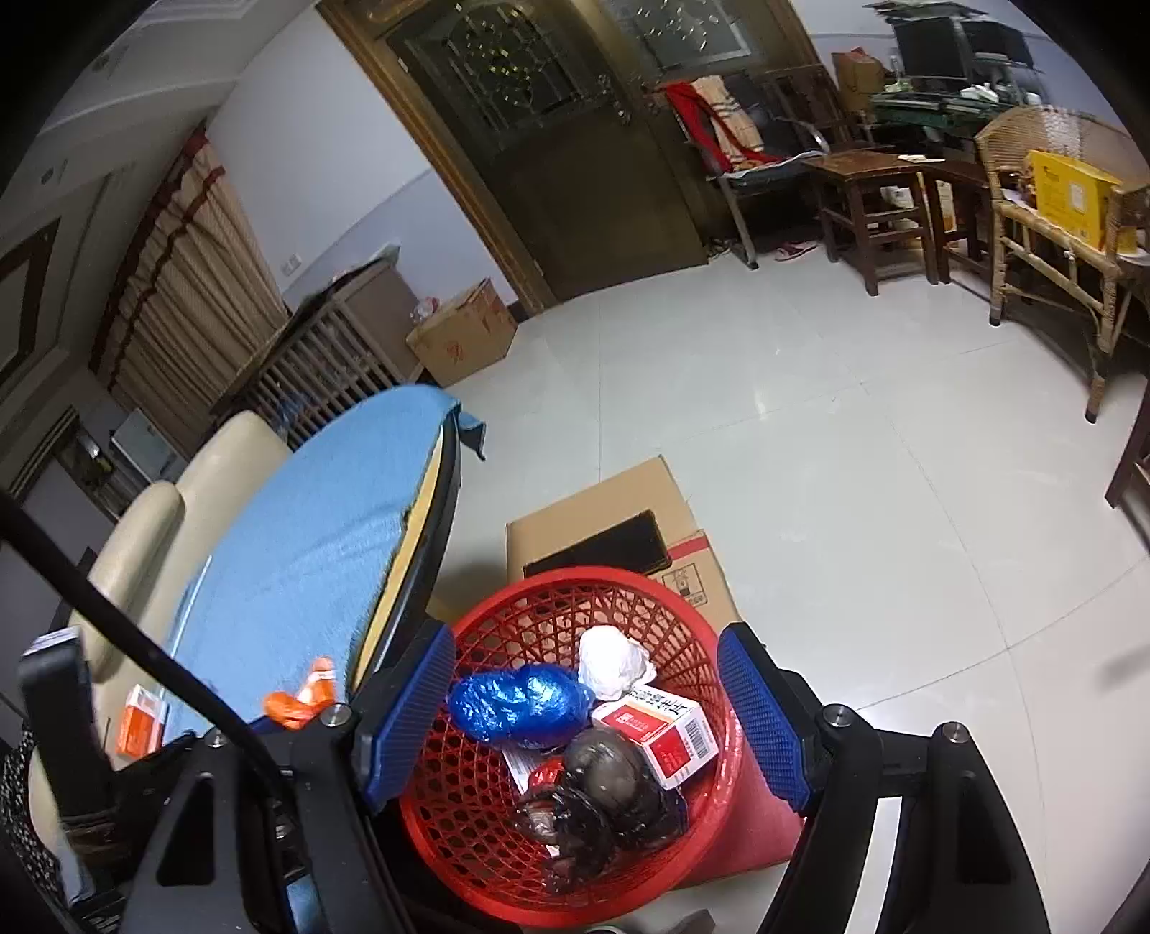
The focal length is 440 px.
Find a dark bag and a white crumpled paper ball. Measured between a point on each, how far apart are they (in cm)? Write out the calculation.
Dark bag: at (604, 780), depth ≈ 22.1 cm
White crumpled paper ball: at (612, 662), depth ≈ 31.4 cm
Gap across the image ≈ 4.4 cm
Depth gap = 31.4 - 22.1 = 9.3 cm
Distance = √(gap across the image² + depth gap²) = √(4.4² + 9.3²) = 10.3 cm
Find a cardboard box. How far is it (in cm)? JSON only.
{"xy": [612, 518], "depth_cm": 53.7}
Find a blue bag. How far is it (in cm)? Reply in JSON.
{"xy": [514, 705], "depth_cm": 29.5}
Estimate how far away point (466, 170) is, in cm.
187.7
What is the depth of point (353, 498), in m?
0.52
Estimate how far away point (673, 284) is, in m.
2.06
